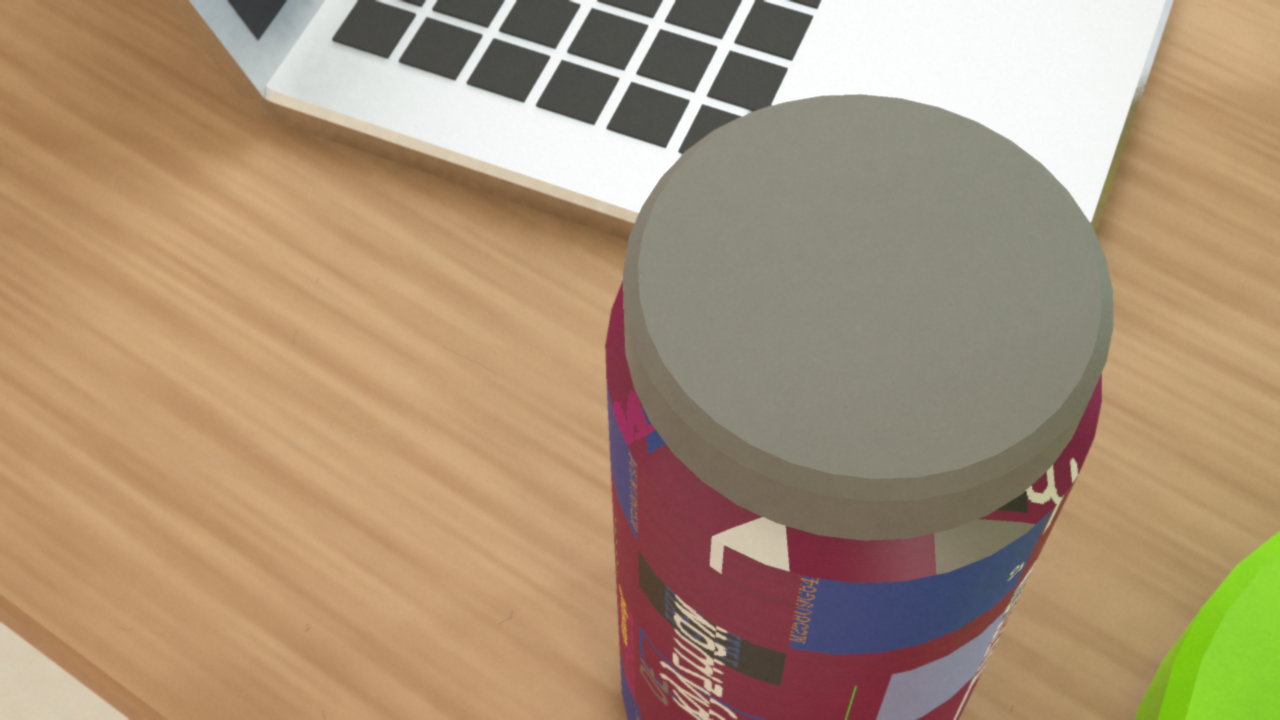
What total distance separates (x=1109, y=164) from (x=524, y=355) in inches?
5.84

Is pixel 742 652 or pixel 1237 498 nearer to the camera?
pixel 742 652

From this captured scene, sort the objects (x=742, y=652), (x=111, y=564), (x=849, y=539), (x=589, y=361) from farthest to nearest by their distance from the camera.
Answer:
1. (x=589, y=361)
2. (x=111, y=564)
3. (x=742, y=652)
4. (x=849, y=539)

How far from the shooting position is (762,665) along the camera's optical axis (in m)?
0.240

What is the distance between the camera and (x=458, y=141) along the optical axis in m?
0.398

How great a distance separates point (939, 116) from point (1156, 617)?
6.53 inches

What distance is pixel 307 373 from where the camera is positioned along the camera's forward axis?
37.8cm

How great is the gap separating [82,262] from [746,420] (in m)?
0.248

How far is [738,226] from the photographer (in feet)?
0.699

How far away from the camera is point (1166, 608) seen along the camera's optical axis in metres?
0.346

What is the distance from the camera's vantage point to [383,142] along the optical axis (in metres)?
0.402

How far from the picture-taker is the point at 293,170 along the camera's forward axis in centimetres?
40.9

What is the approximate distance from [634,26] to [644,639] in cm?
19.7

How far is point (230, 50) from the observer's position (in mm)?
397

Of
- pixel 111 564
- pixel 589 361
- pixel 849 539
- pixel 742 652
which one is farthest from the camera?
pixel 589 361

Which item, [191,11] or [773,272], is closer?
[773,272]

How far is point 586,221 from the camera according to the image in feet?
1.296

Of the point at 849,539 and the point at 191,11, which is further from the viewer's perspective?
the point at 191,11

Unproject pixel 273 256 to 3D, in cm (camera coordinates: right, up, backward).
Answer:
(-8.9, 2.5, -39.5)

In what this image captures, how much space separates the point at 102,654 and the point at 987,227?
22.0 centimetres

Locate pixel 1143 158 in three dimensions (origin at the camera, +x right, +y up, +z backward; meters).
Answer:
(0.127, 0.051, -0.409)

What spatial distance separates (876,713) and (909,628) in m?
0.035

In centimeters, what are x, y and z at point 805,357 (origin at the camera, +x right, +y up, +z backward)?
(2.1, 0.0, -20.3)
